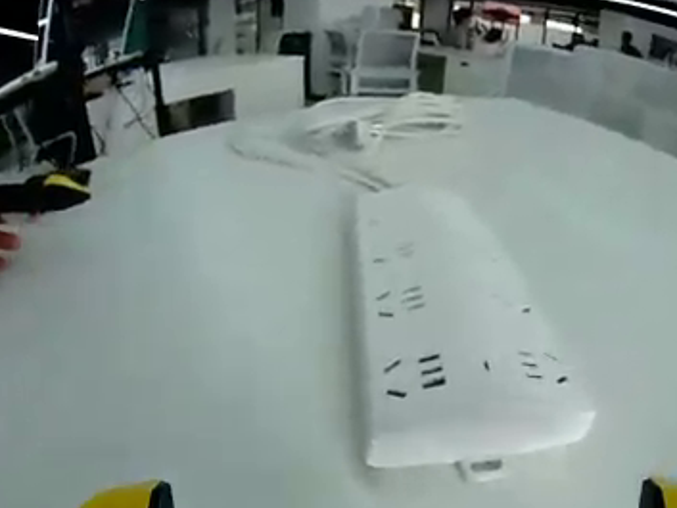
How far away from the viewer does pixel x=307, y=250 sit?
A) 59.9 cm
B) 28.9 cm
Answer: B
distance camera pixel x=273, y=160
A) 31.9 cm
B) 46.8 cm
C) 21.7 cm
Answer: B
what is distance of pixel x=79, y=338 to the camera
A) 31.5 cm
B) 21.9 cm
Answer: B
Tell me the distance from the viewpoint to pixel x=296, y=81.
A) 30.1 cm
B) 108.6 cm
C) 57.2 cm
D) 206.4 cm
Answer: D
Report the depth value at pixel x=401, y=175.
A) 10.2 cm
B) 5.1 cm
C) 20.5 cm
D) 41.2 cm
Answer: D
Estimate the distance between the camera and pixel x=91, y=94.
A) 159.7 cm
B) 112.6 cm
C) 226.4 cm
Answer: A
